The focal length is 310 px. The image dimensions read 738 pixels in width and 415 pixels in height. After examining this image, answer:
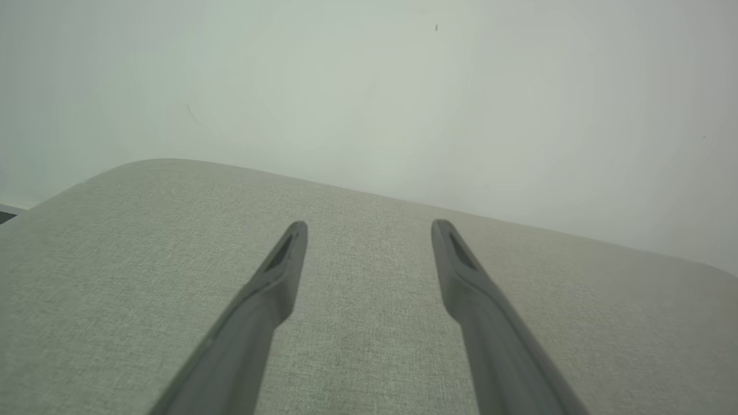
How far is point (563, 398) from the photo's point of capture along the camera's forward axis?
2.03 inches

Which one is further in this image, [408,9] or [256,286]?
[408,9]

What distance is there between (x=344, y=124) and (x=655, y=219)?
27.40 inches

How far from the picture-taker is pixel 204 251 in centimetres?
25.8

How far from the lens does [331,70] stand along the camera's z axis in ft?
1.735

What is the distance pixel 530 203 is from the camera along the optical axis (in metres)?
0.629

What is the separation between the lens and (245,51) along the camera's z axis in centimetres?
51.5

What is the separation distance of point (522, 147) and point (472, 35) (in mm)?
221

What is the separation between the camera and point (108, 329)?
184 millimetres

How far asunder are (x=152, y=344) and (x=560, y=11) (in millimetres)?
671

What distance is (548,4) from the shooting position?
48.2 cm

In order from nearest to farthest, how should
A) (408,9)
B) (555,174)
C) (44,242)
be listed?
(44,242)
(408,9)
(555,174)

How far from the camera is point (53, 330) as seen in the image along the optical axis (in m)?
0.176

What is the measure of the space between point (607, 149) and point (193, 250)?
707 millimetres

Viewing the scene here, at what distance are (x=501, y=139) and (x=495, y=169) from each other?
0.059 meters

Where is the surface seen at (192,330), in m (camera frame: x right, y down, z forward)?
(-0.117, 0.081, 0.193)

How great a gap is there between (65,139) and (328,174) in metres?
0.531

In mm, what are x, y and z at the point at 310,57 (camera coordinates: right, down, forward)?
(-98, -255, 520)

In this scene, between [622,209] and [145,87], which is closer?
[145,87]

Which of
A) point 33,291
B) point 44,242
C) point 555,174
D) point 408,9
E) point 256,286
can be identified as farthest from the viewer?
point 555,174

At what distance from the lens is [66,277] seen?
21.2 cm

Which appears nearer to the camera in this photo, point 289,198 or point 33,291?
point 33,291

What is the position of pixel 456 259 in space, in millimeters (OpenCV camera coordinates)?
(25, 15, 86)
